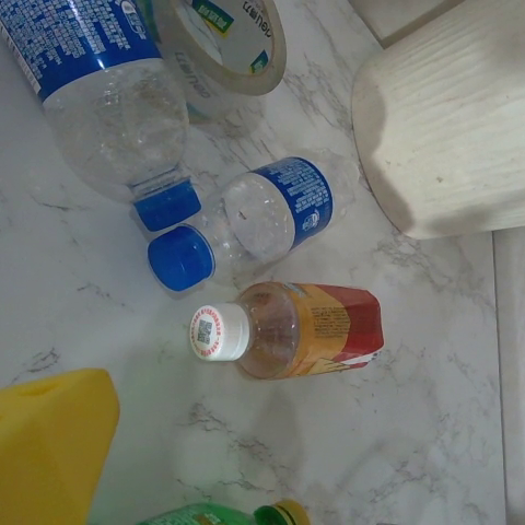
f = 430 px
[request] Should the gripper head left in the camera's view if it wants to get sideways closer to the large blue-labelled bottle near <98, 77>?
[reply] Yes
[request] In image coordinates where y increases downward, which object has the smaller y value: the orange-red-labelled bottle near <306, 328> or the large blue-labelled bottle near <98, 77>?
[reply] The large blue-labelled bottle
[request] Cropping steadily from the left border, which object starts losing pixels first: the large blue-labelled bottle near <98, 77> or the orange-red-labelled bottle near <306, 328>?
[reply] The large blue-labelled bottle
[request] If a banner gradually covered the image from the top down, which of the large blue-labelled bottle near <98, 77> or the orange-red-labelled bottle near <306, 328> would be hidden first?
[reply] The large blue-labelled bottle
